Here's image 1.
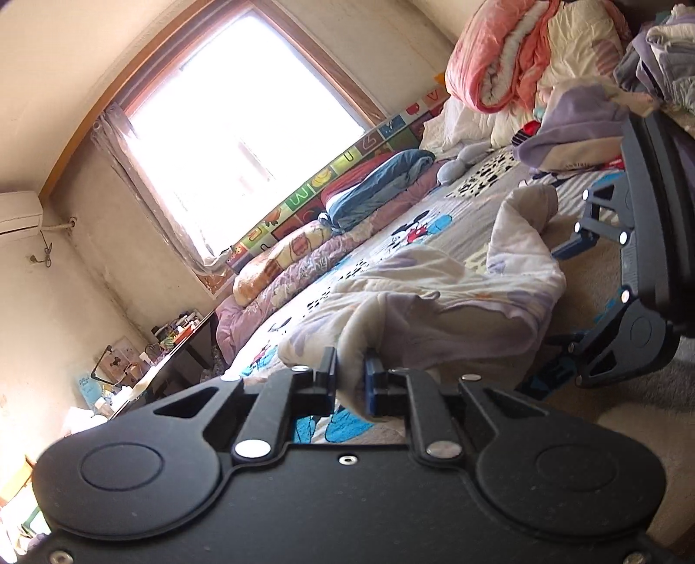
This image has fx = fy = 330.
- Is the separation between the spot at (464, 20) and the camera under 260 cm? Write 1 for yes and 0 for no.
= 1
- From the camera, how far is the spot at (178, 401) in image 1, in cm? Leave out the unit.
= 7.4
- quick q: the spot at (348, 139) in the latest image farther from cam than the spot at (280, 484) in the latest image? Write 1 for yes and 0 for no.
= 1
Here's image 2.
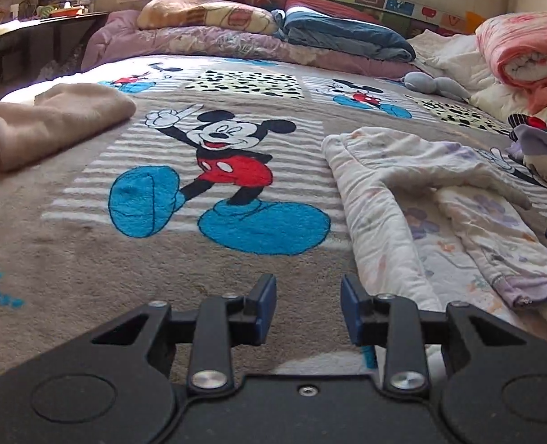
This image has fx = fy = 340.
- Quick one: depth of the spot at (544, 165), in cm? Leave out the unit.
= 45.7
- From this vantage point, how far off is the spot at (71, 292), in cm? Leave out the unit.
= 19.9
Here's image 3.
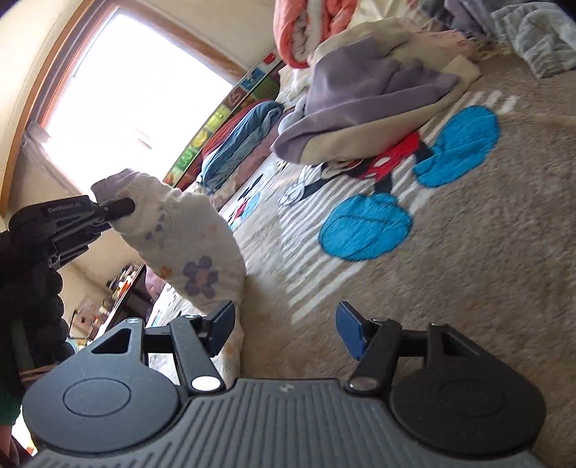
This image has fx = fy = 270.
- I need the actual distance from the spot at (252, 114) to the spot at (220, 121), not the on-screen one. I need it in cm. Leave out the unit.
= 45.0
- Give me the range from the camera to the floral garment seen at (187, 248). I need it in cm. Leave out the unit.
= 27.9
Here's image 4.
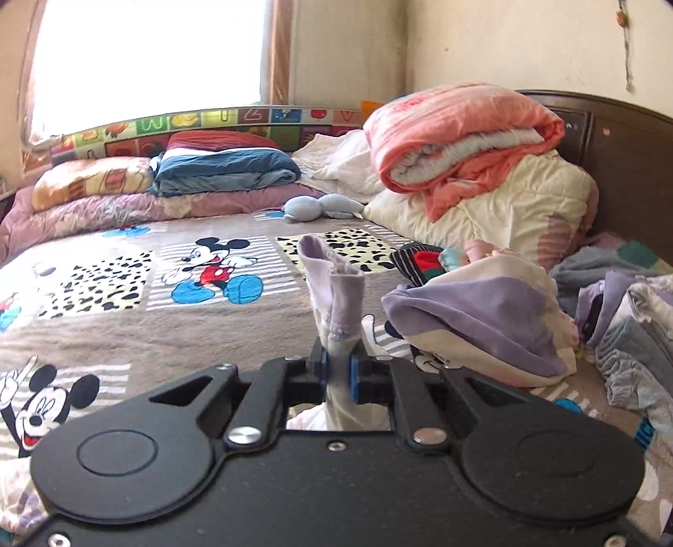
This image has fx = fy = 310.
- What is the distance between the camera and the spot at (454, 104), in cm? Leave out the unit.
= 74.2
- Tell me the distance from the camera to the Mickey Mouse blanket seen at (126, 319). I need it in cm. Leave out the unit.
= 45.7
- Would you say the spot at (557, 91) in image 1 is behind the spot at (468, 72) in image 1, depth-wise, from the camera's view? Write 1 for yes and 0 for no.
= 0
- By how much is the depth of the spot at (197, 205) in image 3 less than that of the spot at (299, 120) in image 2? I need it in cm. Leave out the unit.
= 25.3
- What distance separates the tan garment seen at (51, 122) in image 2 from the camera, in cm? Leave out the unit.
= 37.2
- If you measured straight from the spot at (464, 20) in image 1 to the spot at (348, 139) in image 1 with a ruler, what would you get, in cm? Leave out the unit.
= 107.2
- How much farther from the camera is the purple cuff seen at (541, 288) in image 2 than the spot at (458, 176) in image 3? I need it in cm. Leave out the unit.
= 4.1
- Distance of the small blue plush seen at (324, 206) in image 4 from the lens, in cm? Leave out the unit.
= 99.9
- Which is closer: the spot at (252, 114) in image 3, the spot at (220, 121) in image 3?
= spot at (252, 114) in image 3
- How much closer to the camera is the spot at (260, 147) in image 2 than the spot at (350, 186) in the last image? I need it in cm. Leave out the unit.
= 73.8
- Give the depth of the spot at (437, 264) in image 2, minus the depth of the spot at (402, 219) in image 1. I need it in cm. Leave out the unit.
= -99.5
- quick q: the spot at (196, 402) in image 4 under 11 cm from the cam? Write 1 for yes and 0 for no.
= 1
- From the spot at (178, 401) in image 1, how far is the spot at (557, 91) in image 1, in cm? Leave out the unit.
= 70.9
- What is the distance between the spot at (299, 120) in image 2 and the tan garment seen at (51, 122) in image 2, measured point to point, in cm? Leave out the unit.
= 38.9
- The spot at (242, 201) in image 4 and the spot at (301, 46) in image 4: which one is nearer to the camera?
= spot at (242, 201) in image 4
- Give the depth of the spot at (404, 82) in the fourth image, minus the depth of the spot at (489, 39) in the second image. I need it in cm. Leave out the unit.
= 74.5
